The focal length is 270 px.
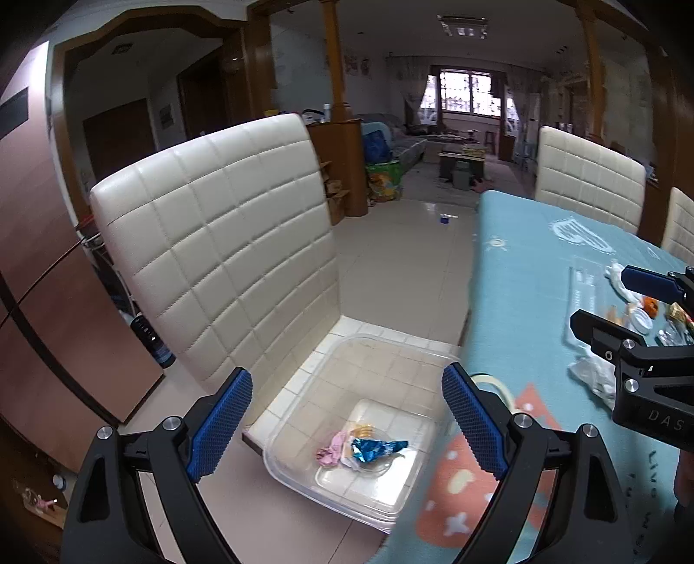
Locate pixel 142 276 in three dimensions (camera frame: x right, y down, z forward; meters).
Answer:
(-0.241, -0.021, 0.245)

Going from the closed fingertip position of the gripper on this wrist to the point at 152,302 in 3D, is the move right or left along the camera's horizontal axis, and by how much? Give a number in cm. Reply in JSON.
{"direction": "left", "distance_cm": 23.9}

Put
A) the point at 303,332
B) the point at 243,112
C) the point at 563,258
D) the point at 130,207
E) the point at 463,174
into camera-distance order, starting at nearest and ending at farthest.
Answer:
the point at 130,207
the point at 563,258
the point at 303,332
the point at 243,112
the point at 463,174

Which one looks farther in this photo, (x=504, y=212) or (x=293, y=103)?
(x=293, y=103)

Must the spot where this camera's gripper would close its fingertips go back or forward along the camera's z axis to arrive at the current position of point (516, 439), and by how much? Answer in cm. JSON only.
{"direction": "back", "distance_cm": 7.0}

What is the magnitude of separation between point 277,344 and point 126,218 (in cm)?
36.2

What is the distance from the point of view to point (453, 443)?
6.47 inches

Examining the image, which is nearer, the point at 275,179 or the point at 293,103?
the point at 275,179

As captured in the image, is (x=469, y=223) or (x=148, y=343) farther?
(x=469, y=223)

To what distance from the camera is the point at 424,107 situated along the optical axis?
457.6 cm

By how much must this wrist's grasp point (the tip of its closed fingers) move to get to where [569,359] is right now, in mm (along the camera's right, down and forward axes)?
(216, 28, 55)

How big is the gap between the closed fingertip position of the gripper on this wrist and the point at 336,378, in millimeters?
332

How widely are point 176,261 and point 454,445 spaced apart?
14.00 inches

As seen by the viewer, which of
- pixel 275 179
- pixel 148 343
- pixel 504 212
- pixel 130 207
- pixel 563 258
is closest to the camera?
pixel 130 207

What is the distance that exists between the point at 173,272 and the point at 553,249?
0.56 m

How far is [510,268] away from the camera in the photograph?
304 millimetres

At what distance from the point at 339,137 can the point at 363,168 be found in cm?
36.8

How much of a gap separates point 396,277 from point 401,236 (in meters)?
0.53

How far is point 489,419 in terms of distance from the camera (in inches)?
2.79

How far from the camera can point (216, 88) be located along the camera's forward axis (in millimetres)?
2159

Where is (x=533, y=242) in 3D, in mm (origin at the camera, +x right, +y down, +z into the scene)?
(305, -86, 354)

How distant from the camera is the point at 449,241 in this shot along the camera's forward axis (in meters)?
1.91

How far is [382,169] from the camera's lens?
94.57 inches

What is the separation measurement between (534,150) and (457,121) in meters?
1.81

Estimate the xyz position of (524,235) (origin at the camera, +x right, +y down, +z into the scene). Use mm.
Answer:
(300, -101, 372)

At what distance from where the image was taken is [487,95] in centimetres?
381.5

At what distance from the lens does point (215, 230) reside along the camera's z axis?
1.107 ft
